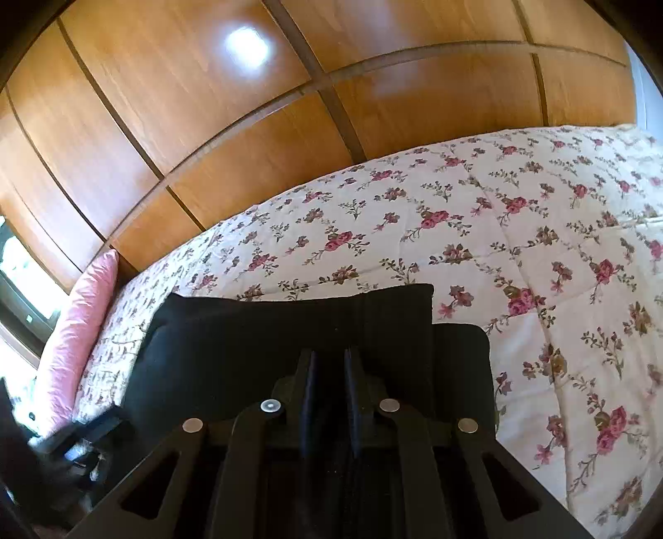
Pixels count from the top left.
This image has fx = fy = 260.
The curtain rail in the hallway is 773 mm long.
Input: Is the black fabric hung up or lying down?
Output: It is lying down, with its far edge spread out flat.
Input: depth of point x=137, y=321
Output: 15.7 inches.
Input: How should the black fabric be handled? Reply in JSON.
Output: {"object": "black fabric", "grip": "pinch an edge or corner", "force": "gentle but firm", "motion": "lift slowly and smooth out creases", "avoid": "catching the sheet underneath"}
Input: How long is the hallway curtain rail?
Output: 773 mm
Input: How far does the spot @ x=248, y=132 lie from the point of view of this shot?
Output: 14.6 inches.
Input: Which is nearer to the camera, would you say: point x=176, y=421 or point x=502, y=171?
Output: Point x=176, y=421.
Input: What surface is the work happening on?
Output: It is happening on a bed covered with a pale, floral-patterned sheet.
